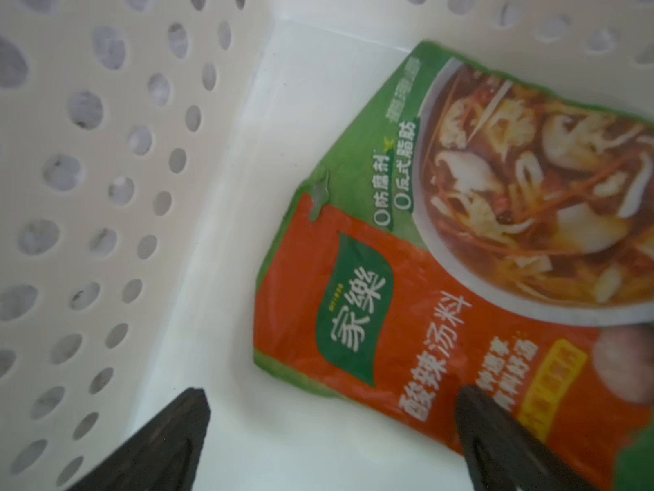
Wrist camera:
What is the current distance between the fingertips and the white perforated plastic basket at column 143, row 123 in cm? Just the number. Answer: 10.0
